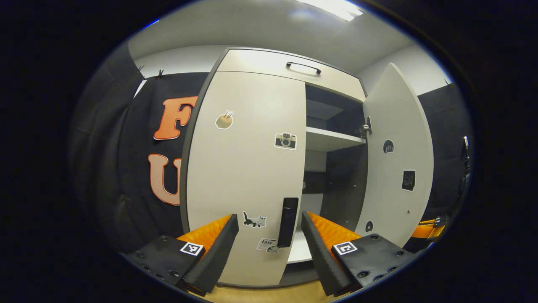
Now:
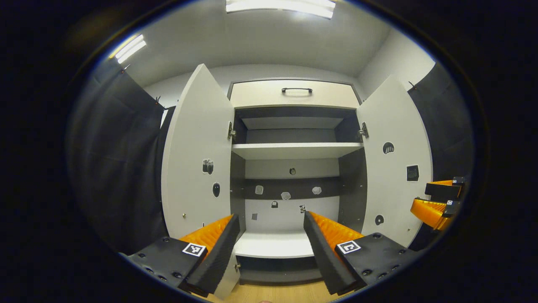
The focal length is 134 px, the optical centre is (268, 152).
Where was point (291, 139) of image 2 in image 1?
hidden
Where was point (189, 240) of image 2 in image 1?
on the gripper
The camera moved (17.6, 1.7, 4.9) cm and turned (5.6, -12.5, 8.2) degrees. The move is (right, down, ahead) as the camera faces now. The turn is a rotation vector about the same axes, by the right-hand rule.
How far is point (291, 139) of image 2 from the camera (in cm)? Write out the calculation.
Match in image 1: hidden, so can't triangulate
Estimated depth ≈ 70.7 cm
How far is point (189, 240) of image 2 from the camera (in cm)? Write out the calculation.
Match in image 1: it moves with the camera, so can't triangulate
Estimated depth ≈ 7.7 cm
